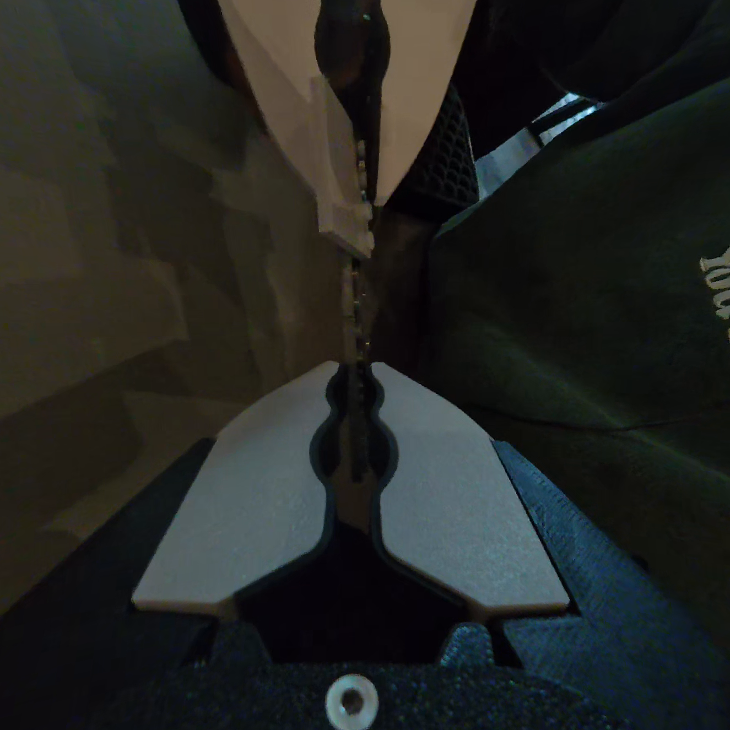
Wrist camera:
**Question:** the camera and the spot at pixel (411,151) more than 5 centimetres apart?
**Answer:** yep

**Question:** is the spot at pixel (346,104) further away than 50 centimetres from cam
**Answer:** nope

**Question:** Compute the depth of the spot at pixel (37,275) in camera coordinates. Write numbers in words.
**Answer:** fifteen centimetres

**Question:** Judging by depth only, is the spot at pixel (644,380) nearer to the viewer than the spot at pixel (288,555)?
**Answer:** nope

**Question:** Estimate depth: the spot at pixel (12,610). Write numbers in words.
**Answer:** twelve centimetres

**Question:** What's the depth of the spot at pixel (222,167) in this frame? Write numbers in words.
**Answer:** twenty-two centimetres

